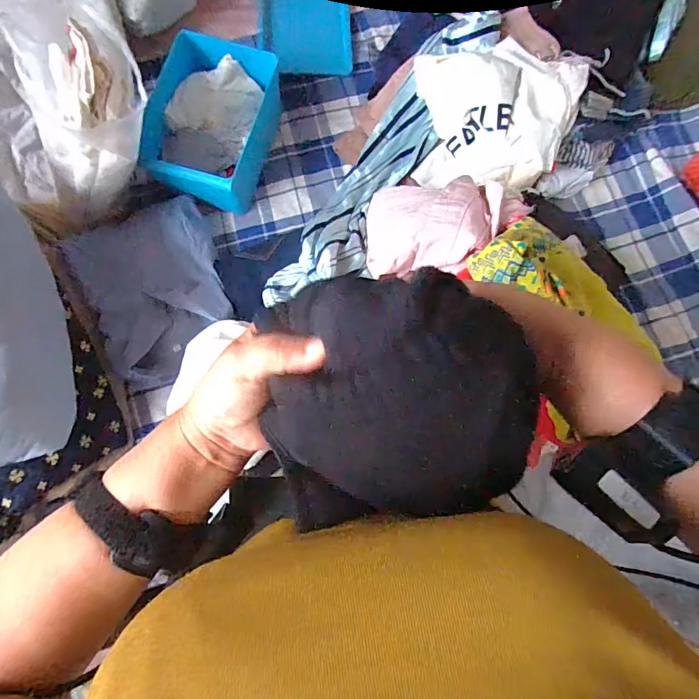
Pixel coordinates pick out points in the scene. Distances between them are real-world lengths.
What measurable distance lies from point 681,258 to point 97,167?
3.381 ft

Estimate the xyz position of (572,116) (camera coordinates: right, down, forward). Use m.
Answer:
(0.391, -0.409, 0.754)

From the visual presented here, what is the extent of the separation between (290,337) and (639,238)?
0.89 meters

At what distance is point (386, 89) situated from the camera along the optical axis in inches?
34.23

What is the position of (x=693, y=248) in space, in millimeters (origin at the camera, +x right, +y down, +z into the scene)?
(669, -197, 834)

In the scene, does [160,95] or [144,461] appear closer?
[144,461]

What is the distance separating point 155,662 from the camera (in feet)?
0.54

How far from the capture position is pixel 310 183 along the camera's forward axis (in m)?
0.86

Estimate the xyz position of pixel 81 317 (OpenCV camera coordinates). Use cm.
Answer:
(-43.9, -5.2, 70.3)

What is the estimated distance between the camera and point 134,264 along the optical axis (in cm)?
75.1

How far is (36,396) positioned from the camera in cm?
55.2

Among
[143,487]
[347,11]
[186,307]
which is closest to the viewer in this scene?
[143,487]

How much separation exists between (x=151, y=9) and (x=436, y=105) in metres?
0.56

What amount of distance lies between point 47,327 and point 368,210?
21.60 inches

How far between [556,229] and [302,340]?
30.56 inches

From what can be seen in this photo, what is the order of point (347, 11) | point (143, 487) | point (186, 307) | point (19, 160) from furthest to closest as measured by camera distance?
point (347, 11), point (19, 160), point (186, 307), point (143, 487)

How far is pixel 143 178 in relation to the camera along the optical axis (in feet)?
2.53

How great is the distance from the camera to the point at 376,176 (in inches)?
32.82

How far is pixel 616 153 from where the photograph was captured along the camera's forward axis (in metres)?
0.91

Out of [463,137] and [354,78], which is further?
[354,78]

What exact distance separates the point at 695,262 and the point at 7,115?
4.390 ft

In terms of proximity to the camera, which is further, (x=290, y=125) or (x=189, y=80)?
(x=290, y=125)

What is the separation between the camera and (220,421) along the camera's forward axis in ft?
0.84
